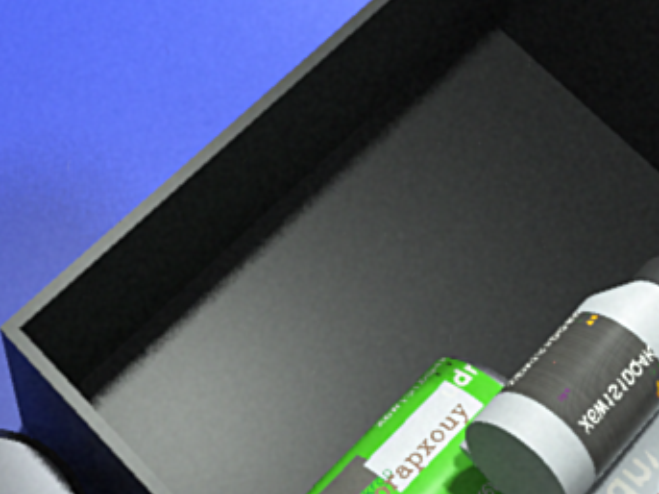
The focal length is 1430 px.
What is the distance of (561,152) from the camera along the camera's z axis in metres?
0.687

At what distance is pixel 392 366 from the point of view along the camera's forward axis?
643 mm

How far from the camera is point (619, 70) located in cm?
65.5

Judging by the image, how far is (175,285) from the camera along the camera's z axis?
2.024 ft

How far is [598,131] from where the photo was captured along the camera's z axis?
694 mm

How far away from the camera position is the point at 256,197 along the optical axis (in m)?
0.605

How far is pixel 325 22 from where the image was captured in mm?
692

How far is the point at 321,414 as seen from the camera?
632 millimetres

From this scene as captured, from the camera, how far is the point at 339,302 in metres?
0.648

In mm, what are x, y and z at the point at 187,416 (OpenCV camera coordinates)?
(-61, 73, 622)

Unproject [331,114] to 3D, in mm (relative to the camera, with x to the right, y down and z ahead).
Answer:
(1, -55, 593)
